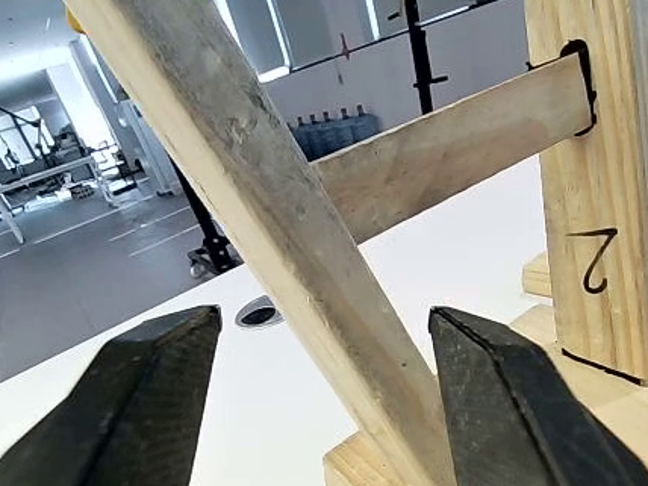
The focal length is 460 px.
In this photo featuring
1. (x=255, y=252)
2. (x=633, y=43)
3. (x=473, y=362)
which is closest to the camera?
(x=473, y=362)

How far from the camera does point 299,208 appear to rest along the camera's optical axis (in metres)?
0.10

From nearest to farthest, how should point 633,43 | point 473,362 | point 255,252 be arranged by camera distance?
point 473,362 → point 255,252 → point 633,43

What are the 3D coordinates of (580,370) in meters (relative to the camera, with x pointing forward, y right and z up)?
(0.179, 0.103, -0.051)

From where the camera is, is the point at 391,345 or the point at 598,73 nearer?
the point at 391,345

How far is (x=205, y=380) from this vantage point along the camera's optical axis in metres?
0.09

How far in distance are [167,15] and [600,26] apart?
13.2 centimetres

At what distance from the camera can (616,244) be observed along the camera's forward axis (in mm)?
159

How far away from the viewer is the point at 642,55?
0.14 meters

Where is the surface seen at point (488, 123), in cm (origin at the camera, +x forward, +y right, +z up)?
(13.8, 4.9, 3.5)

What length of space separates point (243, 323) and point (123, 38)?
0.29 meters

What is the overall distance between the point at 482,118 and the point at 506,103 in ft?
0.04

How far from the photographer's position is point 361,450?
17.2 cm

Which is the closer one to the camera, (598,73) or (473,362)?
(473,362)

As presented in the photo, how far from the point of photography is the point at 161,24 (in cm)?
8.9

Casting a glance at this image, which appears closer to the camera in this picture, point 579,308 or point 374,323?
point 374,323

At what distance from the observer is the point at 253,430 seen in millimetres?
242

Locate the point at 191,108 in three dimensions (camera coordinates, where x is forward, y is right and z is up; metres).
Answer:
(0.091, -0.025, 0.026)

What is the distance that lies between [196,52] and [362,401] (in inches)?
3.45

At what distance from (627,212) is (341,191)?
0.10 metres

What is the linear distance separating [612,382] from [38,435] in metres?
0.19

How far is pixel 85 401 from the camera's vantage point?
6.1 centimetres

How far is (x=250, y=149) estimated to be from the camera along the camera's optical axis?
0.10 metres
